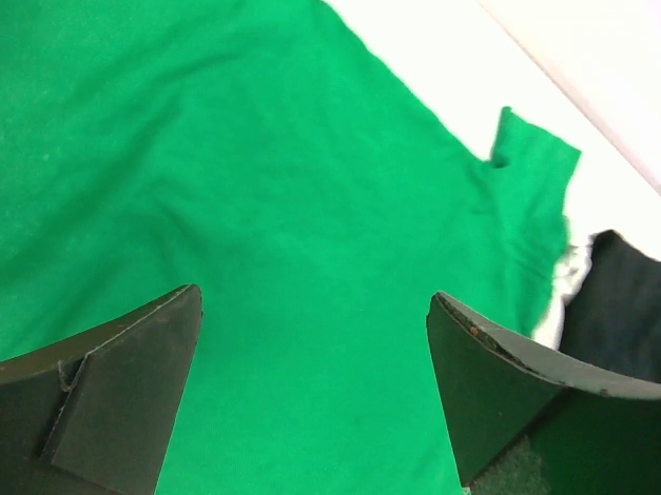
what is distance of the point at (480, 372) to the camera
9.7 centimeters

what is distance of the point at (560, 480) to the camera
6.7 centimeters

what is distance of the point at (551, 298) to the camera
46.0 centimeters

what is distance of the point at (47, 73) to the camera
19.3 centimeters

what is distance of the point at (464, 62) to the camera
36.0 centimeters

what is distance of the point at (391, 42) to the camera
31.1 centimeters

